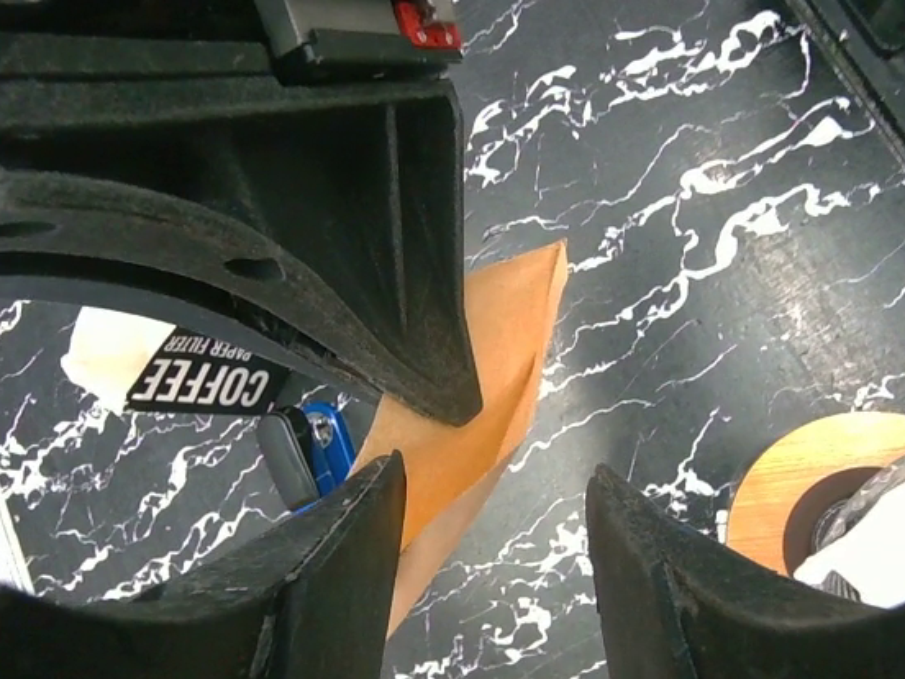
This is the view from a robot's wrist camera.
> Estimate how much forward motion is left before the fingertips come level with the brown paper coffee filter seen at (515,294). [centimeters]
Approx. 5.5 cm
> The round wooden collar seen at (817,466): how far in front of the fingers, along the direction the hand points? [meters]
Approx. 0.051 m
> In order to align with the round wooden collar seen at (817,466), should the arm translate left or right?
Right
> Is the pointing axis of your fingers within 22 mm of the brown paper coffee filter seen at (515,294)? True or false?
True
